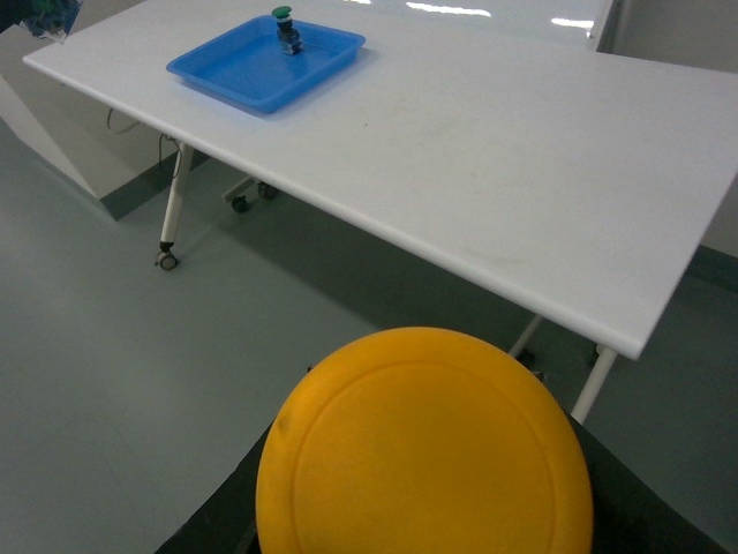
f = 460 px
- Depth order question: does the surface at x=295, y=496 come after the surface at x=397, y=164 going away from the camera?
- no
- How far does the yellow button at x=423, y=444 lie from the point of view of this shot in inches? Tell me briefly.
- Somewhere near 2.6 in.
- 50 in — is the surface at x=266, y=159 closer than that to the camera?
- yes
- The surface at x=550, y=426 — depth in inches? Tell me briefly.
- Its depth is about 2.5 in.
